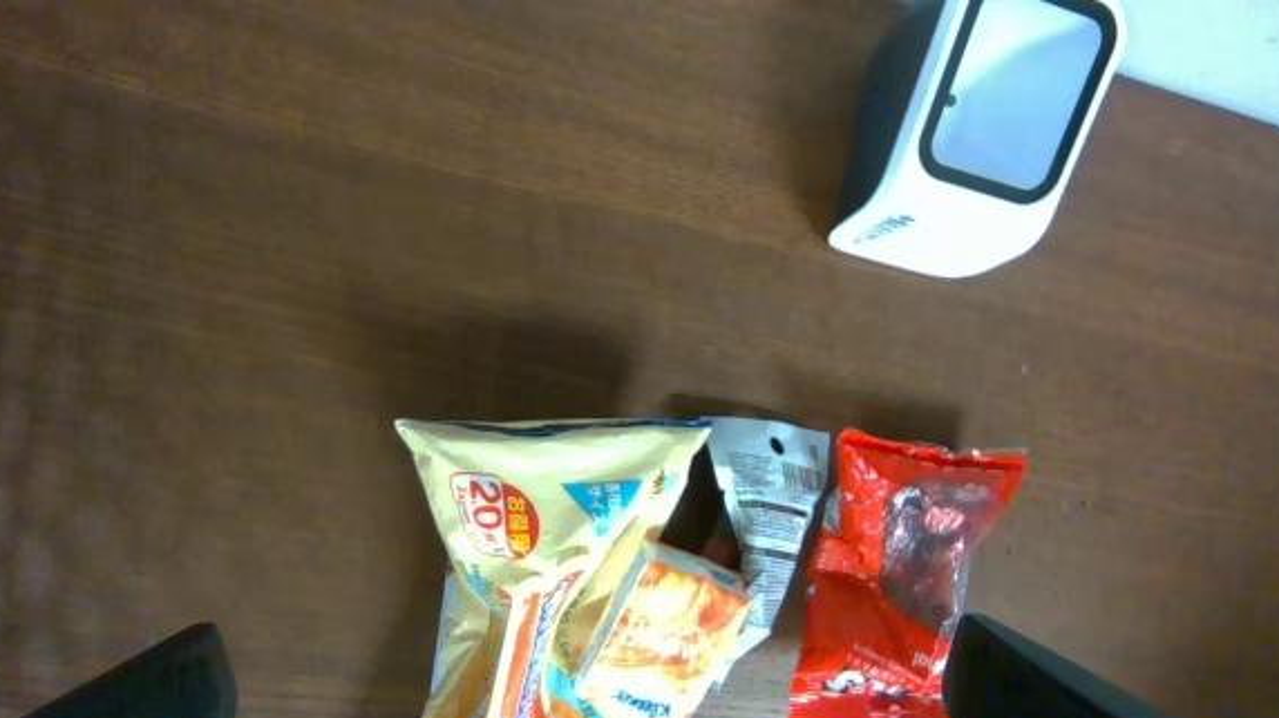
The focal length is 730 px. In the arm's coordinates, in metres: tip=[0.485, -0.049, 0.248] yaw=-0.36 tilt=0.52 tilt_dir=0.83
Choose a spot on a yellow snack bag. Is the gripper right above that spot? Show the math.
Yellow snack bag: pixel (551, 493)
Where the gripper would land: (489, 504)
Gap right in the image: about 0.024 m
Gap up in the image: about 0.004 m
Image right, in the arm's axes = (cos(yaw), sin(yaw)) = (cos(-0.36), sin(-0.36)) = (0.936, -0.352)
Image up, in the arm's axes = (-sin(yaw), cos(yaw)) = (0.352, 0.936)
Move = gap right * image right + gap up * image up = 0.024 * (0.936, -0.352) + 0.004 * (0.352, 0.936) = (0.024, -0.005) m
New position = tip + move = (0.485, -0.049) + (0.024, -0.005) = (0.509, -0.054) m
Distance to move = sqrt(0.024^2 + (-0.005)^2) = 0.025 m
Lined up (within 0.02 m)? 0.025 >= 0.02, so no
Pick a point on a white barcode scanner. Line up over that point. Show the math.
White barcode scanner: pixel (991, 68)
Where the gripper would land: (489, 504)
Gap right in the image: about 0.214 m
Gap up in the image: about 0.187 m
Image right, in the arm's axes = (cos(yaw), sin(yaw)) = (cos(-0.36), sin(-0.36)) = (0.936, -0.352)
Image up, in the arm's axes = (-sin(yaw), cos(yaw)) = (0.352, 0.936)
Move = gap right * image right + gap up * image up = 0.214 * (0.936, -0.352) + 0.187 * (0.352, 0.936) = (0.266, 0.100) m
New position = tip + move = (0.485, -0.049) + (0.266, 0.100) = (0.751, 0.051) m
Distance to move = sqrt(0.266^2 + 0.100^2) = 0.284 m
Lined up already (within 0.02 m)? 0.284 >= 0.02, so no
